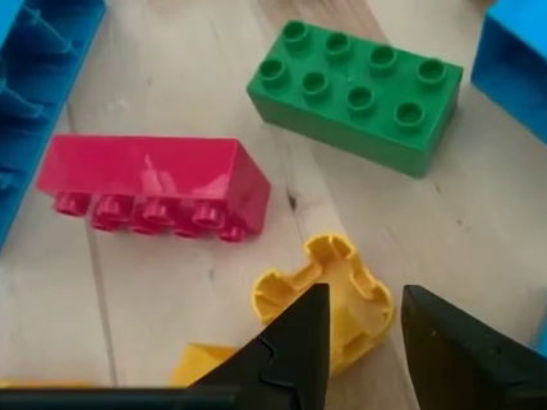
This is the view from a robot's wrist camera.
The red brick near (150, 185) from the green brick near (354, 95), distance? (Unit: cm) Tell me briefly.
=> Just about 6.9 centimetres.
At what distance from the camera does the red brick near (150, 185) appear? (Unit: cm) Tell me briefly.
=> Looks like 12.3 centimetres.
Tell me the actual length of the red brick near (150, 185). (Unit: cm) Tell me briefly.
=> About 7.4 centimetres.
